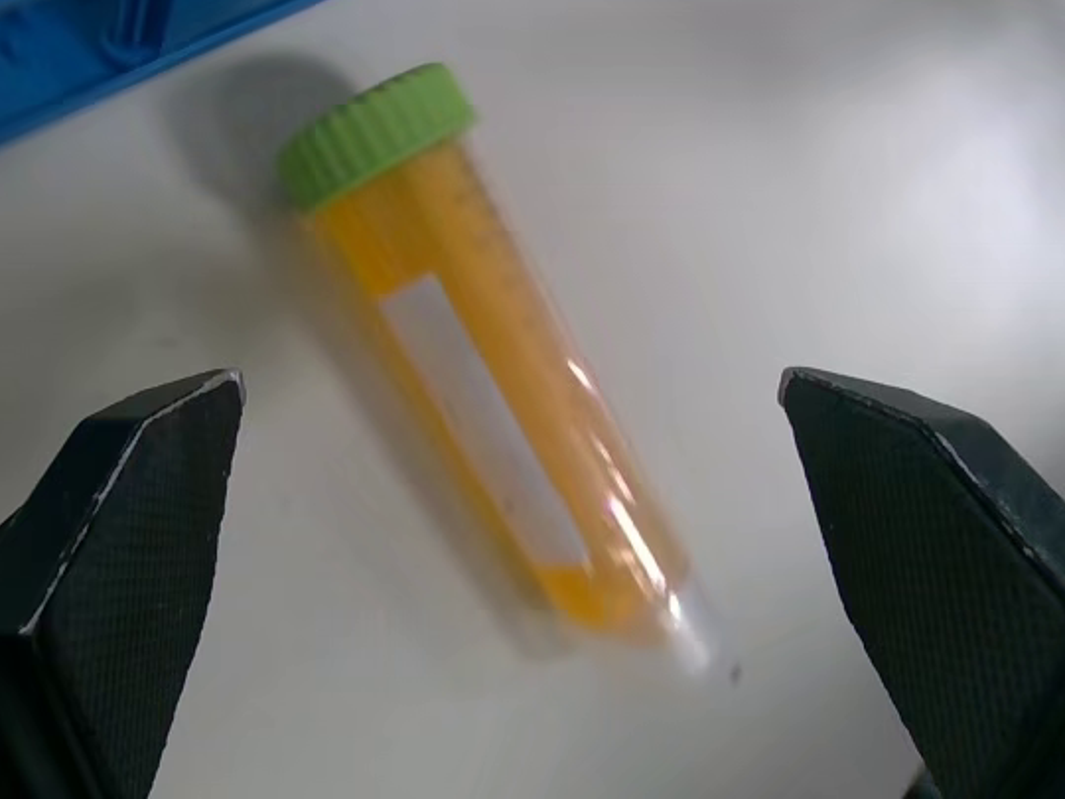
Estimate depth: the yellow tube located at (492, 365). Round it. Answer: That's 14 centimeters.
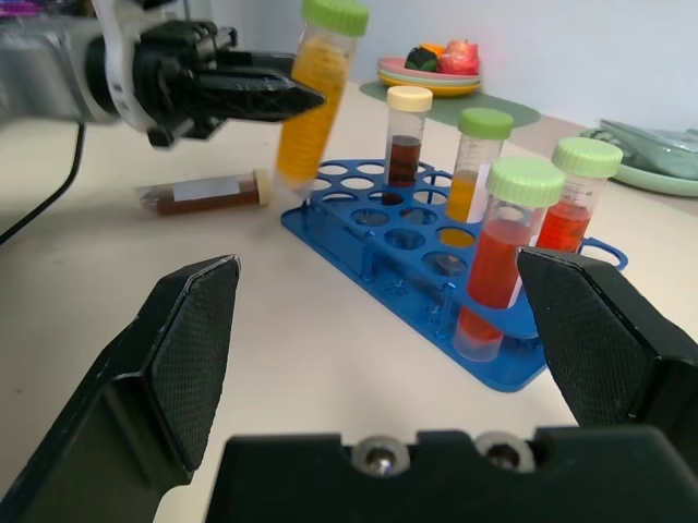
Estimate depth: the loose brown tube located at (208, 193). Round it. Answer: That's 38 centimeters.
